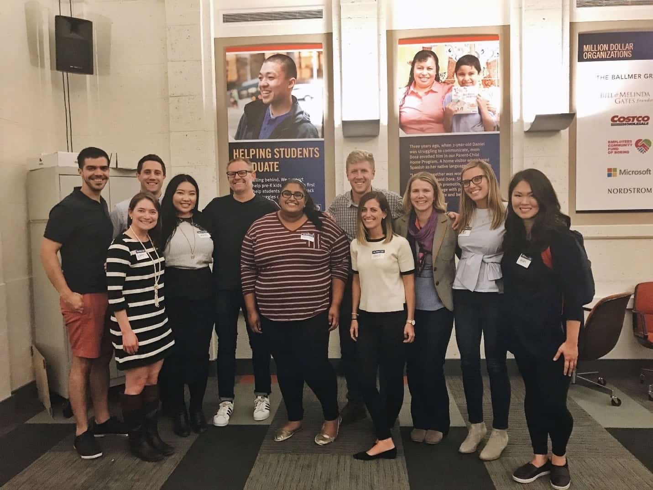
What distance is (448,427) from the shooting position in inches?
103

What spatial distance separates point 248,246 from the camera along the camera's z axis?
2.53 meters

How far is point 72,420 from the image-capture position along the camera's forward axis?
303 cm

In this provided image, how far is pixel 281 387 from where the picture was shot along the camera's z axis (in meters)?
2.64

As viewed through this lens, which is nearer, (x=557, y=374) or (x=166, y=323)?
(x=557, y=374)

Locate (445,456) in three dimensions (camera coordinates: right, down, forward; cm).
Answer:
(68, 121, 245)

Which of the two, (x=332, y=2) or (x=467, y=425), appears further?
(x=332, y=2)

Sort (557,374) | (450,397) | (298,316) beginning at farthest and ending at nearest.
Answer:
(450,397)
(298,316)
(557,374)

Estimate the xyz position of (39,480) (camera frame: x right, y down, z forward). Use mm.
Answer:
(-1536, 1262, 2297)

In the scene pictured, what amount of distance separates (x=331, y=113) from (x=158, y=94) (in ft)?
5.31

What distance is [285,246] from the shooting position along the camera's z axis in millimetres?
2404

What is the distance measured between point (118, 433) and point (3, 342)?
3.68 ft

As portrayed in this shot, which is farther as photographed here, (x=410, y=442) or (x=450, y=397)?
(x=450, y=397)

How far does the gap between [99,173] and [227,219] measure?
0.81 metres

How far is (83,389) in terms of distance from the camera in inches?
101

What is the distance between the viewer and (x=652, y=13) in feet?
12.1

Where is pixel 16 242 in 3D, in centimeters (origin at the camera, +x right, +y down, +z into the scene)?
(-236, -2, 326)

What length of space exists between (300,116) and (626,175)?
2937 millimetres

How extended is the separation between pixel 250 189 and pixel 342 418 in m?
1.66

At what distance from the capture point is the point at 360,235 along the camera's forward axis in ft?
7.88

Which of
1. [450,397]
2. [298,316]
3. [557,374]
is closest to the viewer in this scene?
[557,374]

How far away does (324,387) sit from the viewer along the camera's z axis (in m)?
2.51

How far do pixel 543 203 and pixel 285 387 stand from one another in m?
1.75
